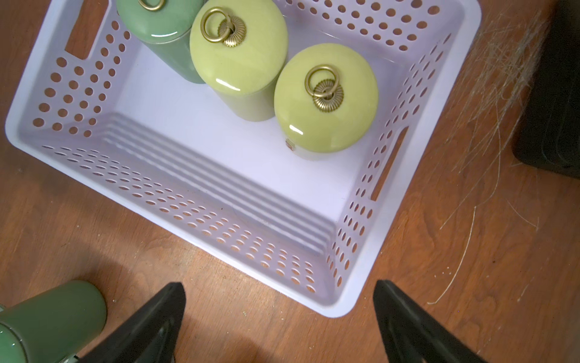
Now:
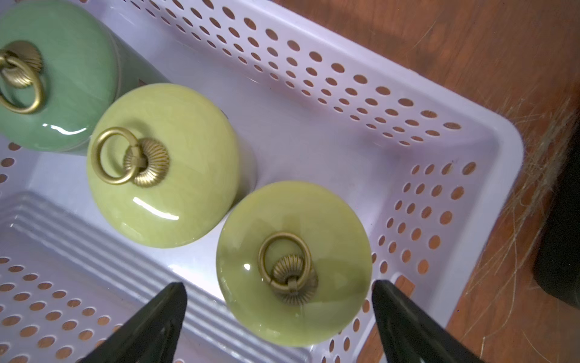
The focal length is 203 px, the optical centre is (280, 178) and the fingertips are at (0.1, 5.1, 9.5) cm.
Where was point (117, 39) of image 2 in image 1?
out of view
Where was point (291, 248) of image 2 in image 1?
[326, 75]
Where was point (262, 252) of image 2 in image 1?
[307, 77]
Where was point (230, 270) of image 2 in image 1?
[284, 96]
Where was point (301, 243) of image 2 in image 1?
[333, 69]
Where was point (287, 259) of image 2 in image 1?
[324, 82]
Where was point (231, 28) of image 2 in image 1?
out of view
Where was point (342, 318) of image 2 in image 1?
[358, 126]
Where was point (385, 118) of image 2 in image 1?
[386, 22]
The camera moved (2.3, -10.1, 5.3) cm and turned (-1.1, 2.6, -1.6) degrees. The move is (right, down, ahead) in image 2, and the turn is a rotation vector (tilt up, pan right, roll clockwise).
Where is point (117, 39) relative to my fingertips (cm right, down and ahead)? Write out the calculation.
Match in image 1: out of view, so can't triangulate
Depth ≈ 12.3 cm
Right of the camera ≈ -9.9 cm
Down from the camera ≈ -7.9 cm
Offset = (right, down, depth) − fingertips = (-9.9, -7.9, 12.3) − (0.1, 5.1, 9.5) = (-10.0, -13.0, 2.8) cm
Would closing now pinch that exact spot? no
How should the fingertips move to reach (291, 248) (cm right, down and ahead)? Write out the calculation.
Match in image 1: (326, 75)
Lens distortion: small, but non-square pixels can throw off triangulation
Depth ≈ 9.5 cm
Right of the camera ≈ 0.5 cm
Down from the camera ≈ 3.1 cm
Offset = (right, down, depth) − fingertips = (0.5, 3.1, 9.5) − (0.1, 5.1, 9.5) = (0.4, -2.0, 0.0) cm
Would closing now pinch that exact spot? maybe
